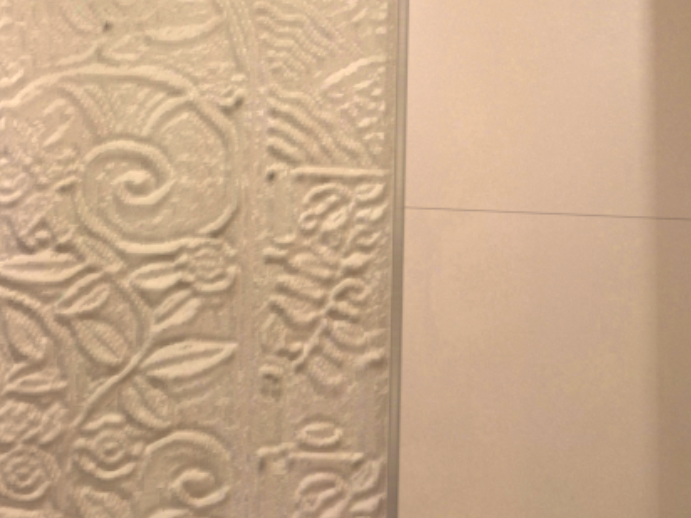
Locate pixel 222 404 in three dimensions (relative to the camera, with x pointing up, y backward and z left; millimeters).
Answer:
(-202, -2061, 170)

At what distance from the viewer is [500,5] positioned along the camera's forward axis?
7.08 ft

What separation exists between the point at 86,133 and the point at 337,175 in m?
0.36

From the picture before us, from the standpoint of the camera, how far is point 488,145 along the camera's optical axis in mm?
2121

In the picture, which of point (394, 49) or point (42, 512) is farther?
point (394, 49)

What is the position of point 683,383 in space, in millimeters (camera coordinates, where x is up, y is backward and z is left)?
(-175, -2080, -478)

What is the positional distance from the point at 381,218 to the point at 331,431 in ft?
1.02

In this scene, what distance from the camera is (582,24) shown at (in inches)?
85.1

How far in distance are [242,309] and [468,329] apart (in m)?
0.32

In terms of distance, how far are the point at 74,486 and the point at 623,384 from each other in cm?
77

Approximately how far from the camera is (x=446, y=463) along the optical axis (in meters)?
2.04

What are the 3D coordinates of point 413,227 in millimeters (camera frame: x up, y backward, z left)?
(45, -2093, -96)

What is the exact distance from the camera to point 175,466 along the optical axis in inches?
80.4

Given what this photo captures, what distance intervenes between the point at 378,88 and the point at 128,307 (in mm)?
475

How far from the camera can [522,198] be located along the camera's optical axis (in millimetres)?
2110

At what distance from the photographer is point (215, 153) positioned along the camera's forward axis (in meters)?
2.12

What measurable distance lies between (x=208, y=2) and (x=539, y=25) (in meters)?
0.48

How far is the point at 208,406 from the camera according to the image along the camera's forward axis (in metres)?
2.06

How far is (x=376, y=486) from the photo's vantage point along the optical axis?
6.73 ft
